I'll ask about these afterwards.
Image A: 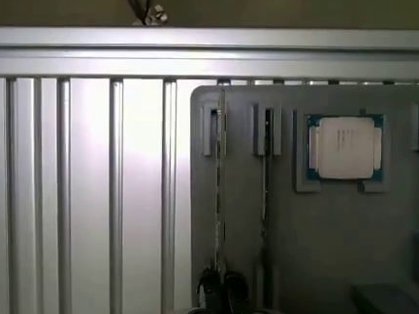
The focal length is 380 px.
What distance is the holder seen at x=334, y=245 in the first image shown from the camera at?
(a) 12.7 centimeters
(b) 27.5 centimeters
(b) 27.5 centimeters
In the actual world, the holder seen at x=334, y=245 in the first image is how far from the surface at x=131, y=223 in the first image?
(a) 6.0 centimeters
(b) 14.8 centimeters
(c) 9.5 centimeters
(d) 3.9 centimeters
(b) 14.8 centimeters
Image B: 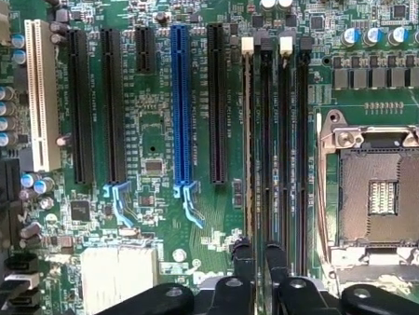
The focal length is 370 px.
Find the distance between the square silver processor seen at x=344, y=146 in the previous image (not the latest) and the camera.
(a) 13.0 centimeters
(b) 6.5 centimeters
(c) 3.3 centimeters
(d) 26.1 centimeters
(d) 26.1 centimeters
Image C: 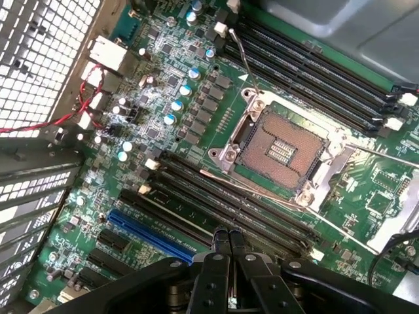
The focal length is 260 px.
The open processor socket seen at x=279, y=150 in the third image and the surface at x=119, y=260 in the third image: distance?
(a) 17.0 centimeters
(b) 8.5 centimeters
(a) 17.0 centimeters
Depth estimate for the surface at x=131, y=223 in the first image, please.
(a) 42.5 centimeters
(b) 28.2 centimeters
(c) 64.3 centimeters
(b) 28.2 centimeters
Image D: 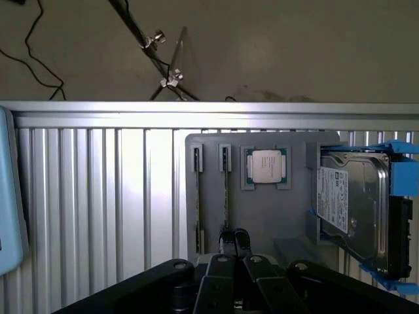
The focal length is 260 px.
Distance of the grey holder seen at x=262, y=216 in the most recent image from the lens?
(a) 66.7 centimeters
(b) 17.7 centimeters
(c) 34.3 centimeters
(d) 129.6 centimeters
(c) 34.3 centimeters
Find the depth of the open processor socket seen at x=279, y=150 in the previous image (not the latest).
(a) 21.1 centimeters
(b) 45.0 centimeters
(a) 21.1 centimeters
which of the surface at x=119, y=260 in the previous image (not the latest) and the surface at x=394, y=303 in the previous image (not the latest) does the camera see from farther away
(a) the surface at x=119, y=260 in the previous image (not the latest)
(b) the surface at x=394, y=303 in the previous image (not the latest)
(a) the surface at x=119, y=260 in the previous image (not the latest)
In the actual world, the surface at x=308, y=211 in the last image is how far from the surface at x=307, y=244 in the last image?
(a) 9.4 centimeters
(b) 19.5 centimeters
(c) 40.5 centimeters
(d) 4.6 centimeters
(d) 4.6 centimeters
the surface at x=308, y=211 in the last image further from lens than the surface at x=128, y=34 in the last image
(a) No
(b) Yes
(a) No
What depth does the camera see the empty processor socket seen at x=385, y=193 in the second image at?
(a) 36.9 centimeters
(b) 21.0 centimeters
(b) 21.0 centimeters
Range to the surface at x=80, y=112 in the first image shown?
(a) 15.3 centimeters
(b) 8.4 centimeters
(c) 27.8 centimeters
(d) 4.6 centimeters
(c) 27.8 centimeters
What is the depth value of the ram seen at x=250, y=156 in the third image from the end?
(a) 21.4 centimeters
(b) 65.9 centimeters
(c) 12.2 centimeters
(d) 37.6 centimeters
(a) 21.4 centimeters
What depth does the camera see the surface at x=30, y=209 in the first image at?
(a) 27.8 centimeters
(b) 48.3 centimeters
(a) 27.8 centimeters
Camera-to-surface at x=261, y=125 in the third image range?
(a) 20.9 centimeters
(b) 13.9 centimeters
(a) 20.9 centimeters
